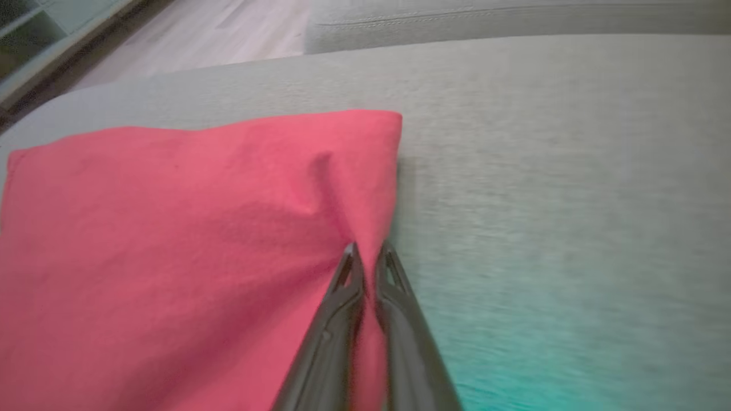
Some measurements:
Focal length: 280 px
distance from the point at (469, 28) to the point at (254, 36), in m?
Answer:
Somewhere around 1.336 meters.
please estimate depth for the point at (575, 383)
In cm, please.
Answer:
Estimated at 8.3 centimeters.
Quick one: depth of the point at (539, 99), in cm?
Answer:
15.6 centimeters or so.
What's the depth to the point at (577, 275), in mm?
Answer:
Maybe 99 millimeters.
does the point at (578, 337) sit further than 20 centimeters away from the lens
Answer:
Nope
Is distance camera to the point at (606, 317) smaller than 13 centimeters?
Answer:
Yep
